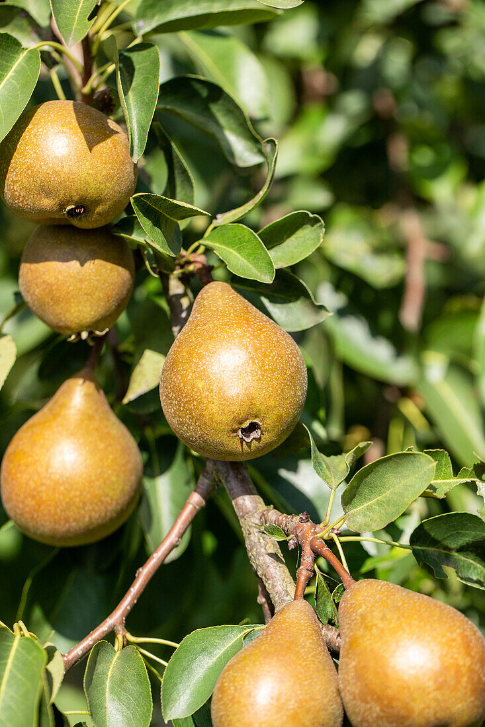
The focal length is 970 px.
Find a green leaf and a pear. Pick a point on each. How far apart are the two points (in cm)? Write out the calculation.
Green leaf: pixel (137, 91), depth ≈ 45.5 cm
Pear: pixel (231, 378), depth ≈ 42.2 cm
Offset in the image plane ≈ 14.1 cm
Depth offset = 45.5 - 42.2 = 3.3 cm
Straight-line distance = √(offset in the image plane² + depth offset²) = √(14.1² + 3.3²) = 14.5 cm
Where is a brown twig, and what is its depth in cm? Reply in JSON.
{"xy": [144, 573], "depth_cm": 46.1}
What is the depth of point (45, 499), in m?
0.486
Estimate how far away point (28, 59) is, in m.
0.460
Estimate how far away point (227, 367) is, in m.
0.424
